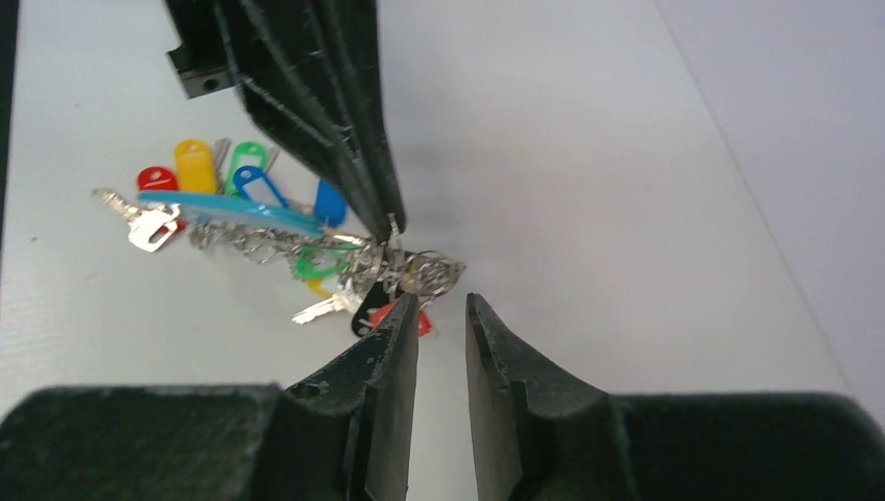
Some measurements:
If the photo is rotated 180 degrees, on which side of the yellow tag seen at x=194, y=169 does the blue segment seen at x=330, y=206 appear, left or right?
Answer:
Left
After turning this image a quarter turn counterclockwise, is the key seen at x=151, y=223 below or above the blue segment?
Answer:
Below
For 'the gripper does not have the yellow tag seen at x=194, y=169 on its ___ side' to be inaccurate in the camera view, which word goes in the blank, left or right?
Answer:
Left
